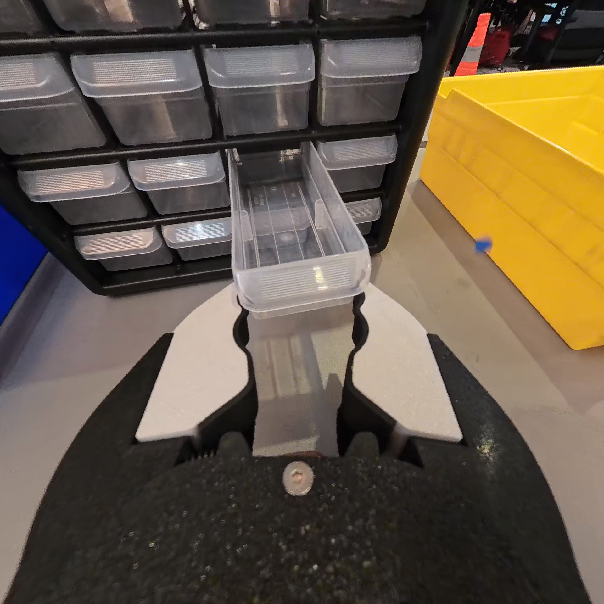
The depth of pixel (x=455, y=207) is 0.284 meters.
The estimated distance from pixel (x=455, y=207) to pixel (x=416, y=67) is 0.185 meters.
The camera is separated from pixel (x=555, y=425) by 0.160 meters.
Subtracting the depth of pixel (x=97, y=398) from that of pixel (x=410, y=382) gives -0.100 meters.
